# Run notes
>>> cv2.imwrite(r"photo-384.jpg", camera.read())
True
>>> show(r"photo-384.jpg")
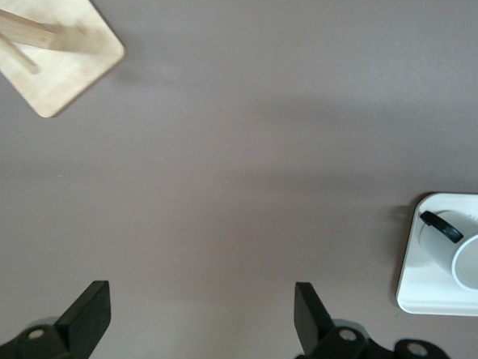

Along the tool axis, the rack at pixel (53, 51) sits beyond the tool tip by 28.2 cm.
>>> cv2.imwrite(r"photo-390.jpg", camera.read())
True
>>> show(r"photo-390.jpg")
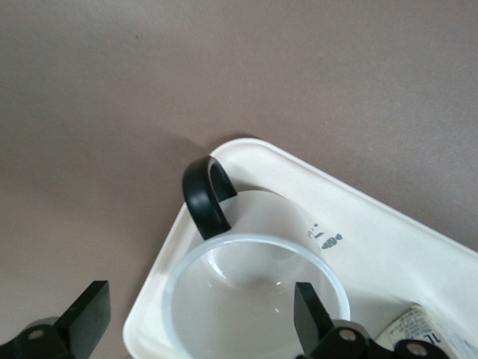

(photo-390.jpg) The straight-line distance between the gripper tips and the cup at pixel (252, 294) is 8.1 cm.
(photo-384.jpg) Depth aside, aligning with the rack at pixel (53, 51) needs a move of 22.2 cm left and 21.5 cm up.
